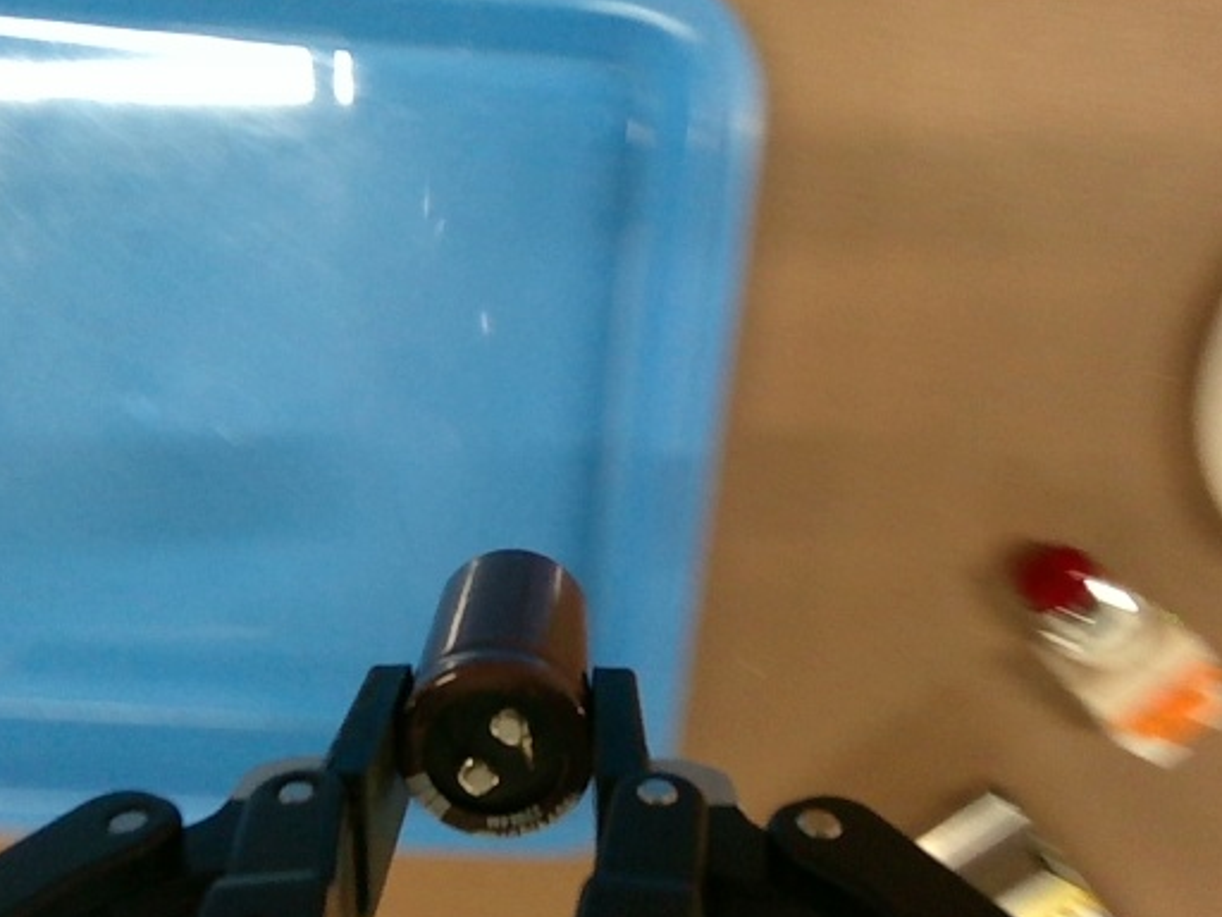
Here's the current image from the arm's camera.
breadth of the capacitor located at (500, 696) = 2.6 cm.
the capacitor located at (500, 696) length = 5.0 cm.
sensor-to-capacitor located at (500, 696) distance = 13.5 cm.
